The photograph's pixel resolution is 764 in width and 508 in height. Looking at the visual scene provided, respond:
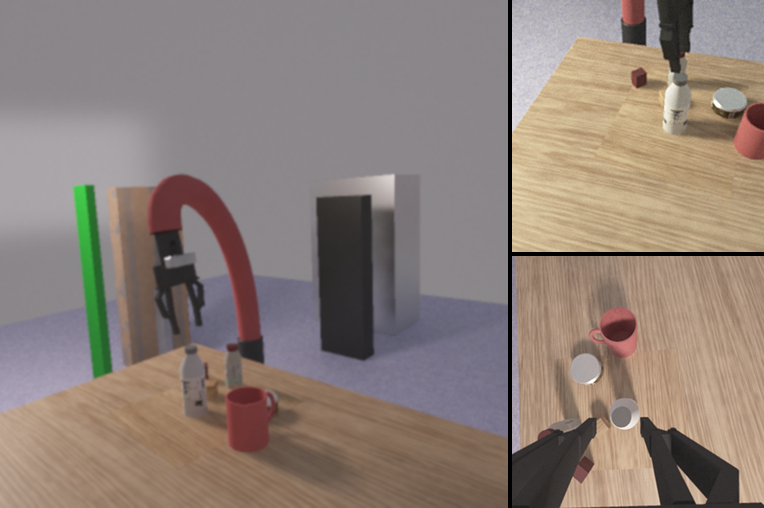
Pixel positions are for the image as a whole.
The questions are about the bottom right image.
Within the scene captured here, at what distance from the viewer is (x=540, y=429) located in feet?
1.086

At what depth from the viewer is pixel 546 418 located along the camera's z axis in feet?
1.100

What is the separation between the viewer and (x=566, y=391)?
1.135 ft

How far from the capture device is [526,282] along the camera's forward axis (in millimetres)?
390

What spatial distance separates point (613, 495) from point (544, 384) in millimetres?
348

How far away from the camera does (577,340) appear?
36.7cm

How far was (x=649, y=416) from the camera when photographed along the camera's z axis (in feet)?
1.126

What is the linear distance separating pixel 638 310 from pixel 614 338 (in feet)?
0.374

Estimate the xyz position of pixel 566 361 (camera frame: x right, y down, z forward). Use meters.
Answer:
(-0.213, -0.061, 0.358)

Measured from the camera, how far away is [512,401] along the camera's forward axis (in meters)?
1.099

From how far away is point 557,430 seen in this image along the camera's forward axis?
96 mm

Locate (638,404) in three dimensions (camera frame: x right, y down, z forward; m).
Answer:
(-0.002, 0.060, 0.347)

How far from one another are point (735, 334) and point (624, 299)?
0.334 metres

